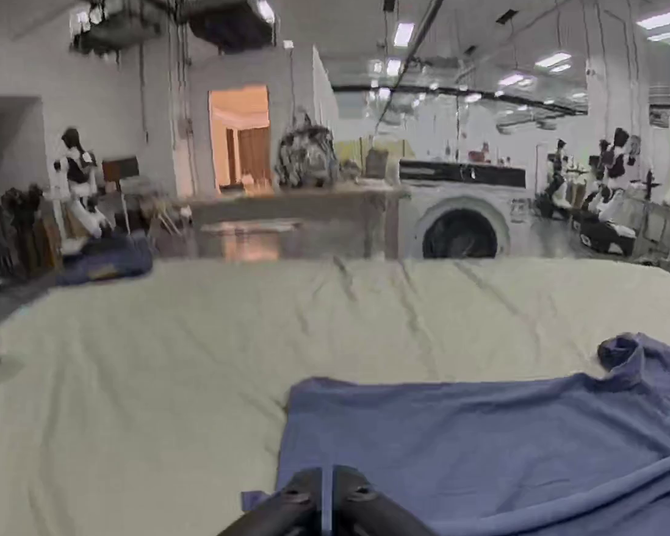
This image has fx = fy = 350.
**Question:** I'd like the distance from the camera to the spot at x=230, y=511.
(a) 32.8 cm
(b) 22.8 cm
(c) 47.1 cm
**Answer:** (b)

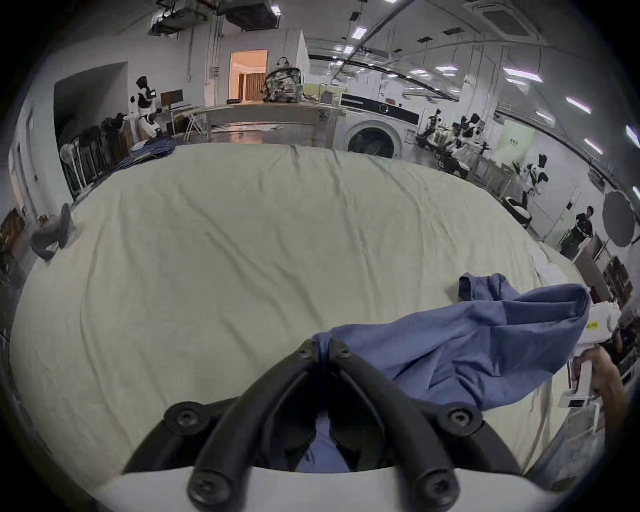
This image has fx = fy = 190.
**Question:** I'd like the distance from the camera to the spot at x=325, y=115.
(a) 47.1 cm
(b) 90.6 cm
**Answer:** (b)

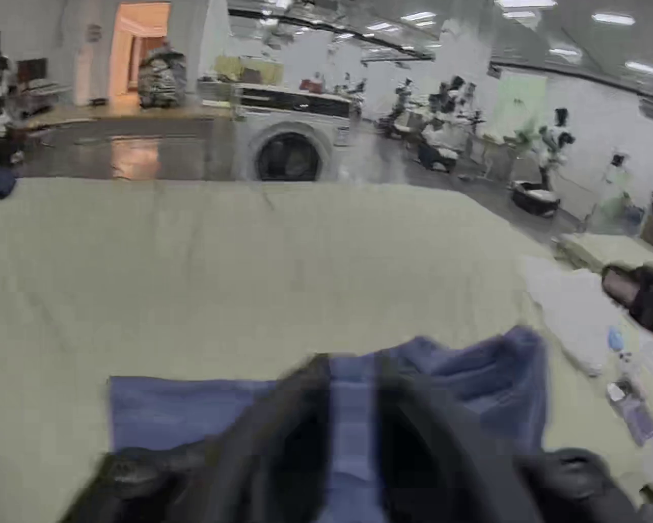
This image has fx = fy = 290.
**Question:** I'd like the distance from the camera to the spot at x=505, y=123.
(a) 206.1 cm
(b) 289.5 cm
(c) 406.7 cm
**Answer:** (c)

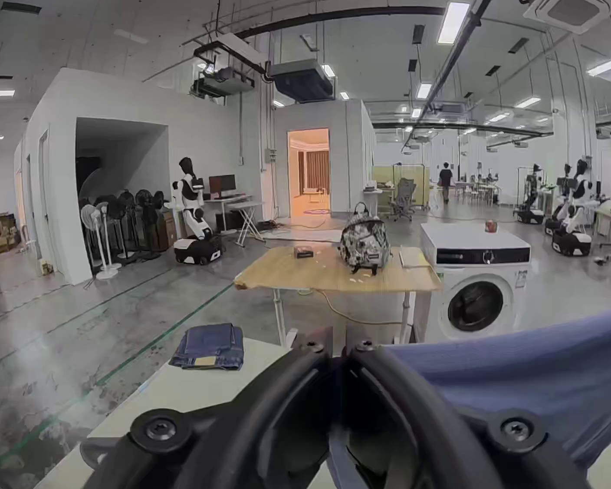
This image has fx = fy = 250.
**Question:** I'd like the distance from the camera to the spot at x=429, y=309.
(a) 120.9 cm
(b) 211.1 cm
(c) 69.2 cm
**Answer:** (a)

